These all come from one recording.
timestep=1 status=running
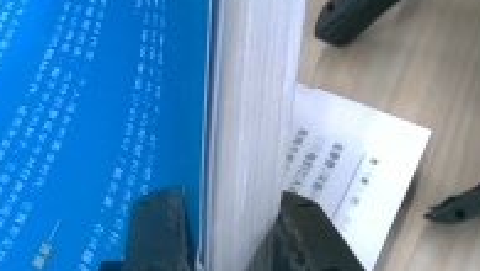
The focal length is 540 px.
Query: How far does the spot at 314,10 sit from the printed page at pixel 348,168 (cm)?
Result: My estimate is 9.4 cm.
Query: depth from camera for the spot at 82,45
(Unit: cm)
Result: Estimated at 21.0 cm.
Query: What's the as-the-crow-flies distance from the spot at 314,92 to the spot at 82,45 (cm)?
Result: I'd say 9.1 cm.
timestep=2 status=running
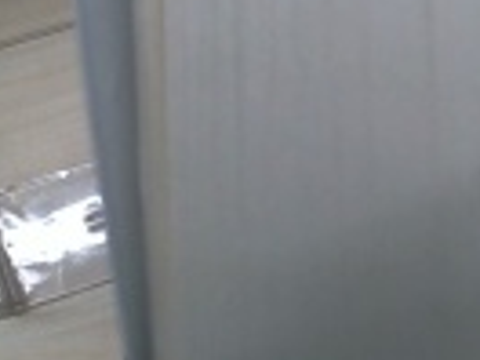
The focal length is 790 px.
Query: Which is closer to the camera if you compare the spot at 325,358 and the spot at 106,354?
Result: That would be the spot at 325,358.
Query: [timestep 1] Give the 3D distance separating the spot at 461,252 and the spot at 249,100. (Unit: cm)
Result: roughly 15.3 cm
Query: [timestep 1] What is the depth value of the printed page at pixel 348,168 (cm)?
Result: I'd say 18.3 cm.
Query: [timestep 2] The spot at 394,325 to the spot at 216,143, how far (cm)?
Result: The distance is about 2.0 cm.
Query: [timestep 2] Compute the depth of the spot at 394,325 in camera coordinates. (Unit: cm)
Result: Close to 5.9 cm.
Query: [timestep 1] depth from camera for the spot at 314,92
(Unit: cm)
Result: 19.6 cm.
